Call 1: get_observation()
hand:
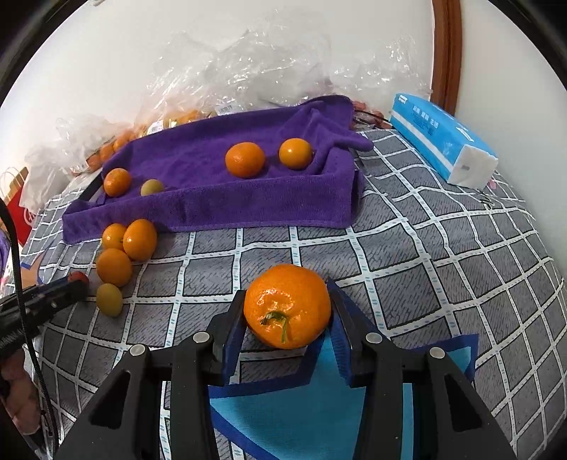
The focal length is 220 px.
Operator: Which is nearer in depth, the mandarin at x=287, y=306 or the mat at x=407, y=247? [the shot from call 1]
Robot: The nearer one is the mandarin.
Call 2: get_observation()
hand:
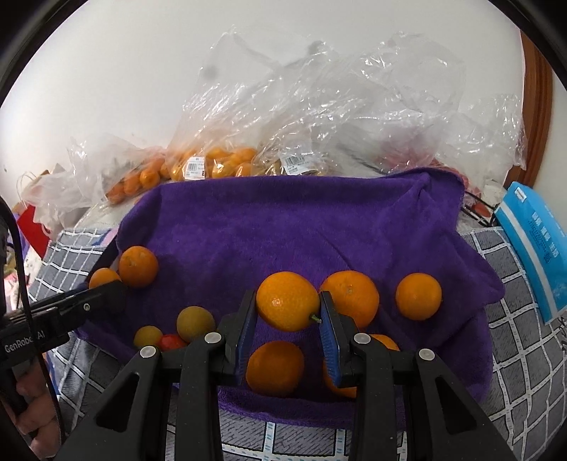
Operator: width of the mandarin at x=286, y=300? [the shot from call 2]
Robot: roughly 1.2 inches
